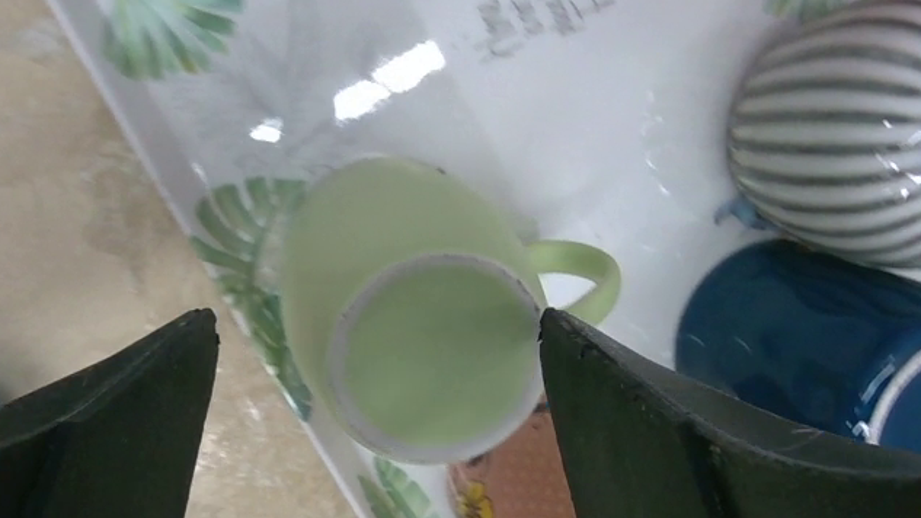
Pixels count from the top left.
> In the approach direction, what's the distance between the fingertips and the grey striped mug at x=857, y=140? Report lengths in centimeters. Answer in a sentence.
Measured along the approach axis, the fingertips are short of the grey striped mug at x=857, y=140 by 8.2 centimetres.
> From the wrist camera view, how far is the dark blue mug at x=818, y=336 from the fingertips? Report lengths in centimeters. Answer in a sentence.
Measured at the fingertips, my distance to the dark blue mug at x=818, y=336 is 17.3 centimetres.
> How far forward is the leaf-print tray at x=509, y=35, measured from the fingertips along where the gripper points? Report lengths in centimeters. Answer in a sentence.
The gripper's remaining advance to be level with the leaf-print tray at x=509, y=35 is 14.2 centimetres.
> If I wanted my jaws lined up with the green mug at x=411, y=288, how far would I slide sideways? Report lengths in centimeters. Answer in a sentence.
Taken left-right from the claw, the green mug at x=411, y=288 is located 0.9 centimetres right.
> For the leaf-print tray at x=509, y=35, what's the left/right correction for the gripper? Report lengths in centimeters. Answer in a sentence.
The horizontal offset in the image from the tool tip to the leaf-print tray at x=509, y=35 is 5.1 centimetres right.
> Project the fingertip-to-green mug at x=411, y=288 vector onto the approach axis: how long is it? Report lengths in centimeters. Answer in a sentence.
Along the tool axis, the green mug at x=411, y=288 sits beyond the tool tip by 1.3 centimetres.
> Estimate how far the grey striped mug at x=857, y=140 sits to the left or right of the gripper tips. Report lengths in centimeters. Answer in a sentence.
Lining my fingers up with the grey striped mug at x=857, y=140 takes a sideways move of 15.7 centimetres right.
